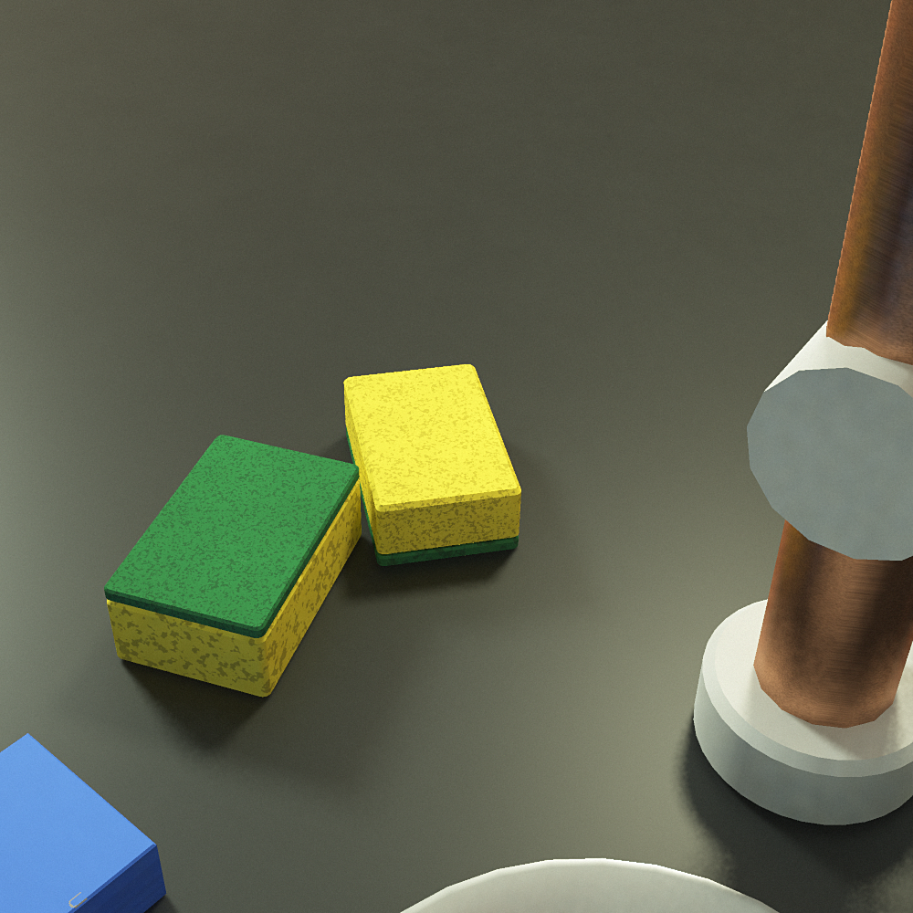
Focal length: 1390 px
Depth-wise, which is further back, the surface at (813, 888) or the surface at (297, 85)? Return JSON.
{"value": "surface at (297, 85)"}
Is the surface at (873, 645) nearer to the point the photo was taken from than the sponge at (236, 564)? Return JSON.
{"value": true}
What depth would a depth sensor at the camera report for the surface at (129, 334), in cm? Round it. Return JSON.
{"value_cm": 73}
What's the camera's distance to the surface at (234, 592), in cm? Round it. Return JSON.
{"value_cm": 53}
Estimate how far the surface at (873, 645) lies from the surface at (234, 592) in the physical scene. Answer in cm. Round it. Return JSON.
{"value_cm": 23}
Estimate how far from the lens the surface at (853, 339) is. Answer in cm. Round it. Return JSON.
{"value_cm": 40}
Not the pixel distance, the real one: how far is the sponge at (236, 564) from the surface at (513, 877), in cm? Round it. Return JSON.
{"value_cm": 17}
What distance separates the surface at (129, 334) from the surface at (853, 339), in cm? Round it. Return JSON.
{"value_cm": 44}
